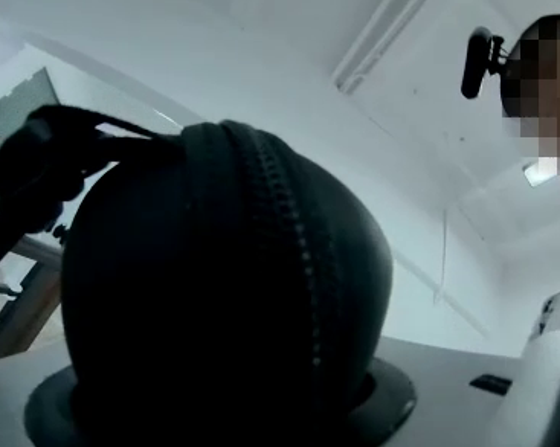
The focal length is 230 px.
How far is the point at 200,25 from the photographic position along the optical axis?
1.67 m

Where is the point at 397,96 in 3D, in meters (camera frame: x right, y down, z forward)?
(1.132, -1.125, 1.945)

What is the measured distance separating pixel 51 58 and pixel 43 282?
295.9 cm

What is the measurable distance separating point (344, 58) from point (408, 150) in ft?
3.36

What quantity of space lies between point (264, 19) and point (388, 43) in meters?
1.20

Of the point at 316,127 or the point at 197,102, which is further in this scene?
the point at 316,127

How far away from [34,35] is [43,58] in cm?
66.5

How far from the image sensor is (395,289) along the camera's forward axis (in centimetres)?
161.6

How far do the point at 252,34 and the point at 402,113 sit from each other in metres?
1.64

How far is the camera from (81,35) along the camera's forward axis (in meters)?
1.13

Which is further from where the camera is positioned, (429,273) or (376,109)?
(376,109)

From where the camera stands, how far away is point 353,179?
66.30 inches

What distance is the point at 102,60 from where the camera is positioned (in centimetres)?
115.3

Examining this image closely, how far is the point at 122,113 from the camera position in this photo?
290.1 centimetres

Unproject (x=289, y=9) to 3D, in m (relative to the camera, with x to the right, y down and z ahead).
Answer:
(0.208, -1.991, 1.718)

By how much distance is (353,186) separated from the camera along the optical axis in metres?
1.66

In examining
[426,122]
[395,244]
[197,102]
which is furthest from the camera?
[426,122]

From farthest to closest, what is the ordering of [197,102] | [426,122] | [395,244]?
[426,122] → [395,244] → [197,102]

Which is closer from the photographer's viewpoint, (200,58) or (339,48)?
(200,58)

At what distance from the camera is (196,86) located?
4.580 ft

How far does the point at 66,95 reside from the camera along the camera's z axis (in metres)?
2.08

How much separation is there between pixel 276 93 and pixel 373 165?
3.107 feet

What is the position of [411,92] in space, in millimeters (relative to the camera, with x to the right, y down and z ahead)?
(1241, -1139, 1873)
